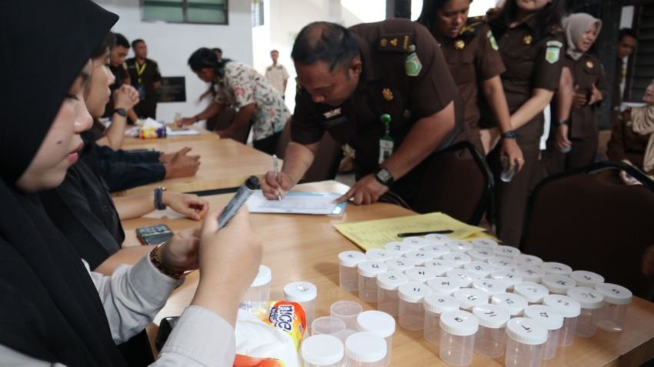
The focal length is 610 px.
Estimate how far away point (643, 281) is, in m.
1.203
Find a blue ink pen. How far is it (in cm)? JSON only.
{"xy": [238, 201], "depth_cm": 83.3}
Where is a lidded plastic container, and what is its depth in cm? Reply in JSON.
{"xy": [548, 324], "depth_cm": 88.2}
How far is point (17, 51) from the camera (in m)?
0.767
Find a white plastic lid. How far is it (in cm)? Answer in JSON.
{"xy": [459, 323], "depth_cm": 88.0}
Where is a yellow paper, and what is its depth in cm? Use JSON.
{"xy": [402, 225], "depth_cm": 139.9}
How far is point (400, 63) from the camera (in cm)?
174.4
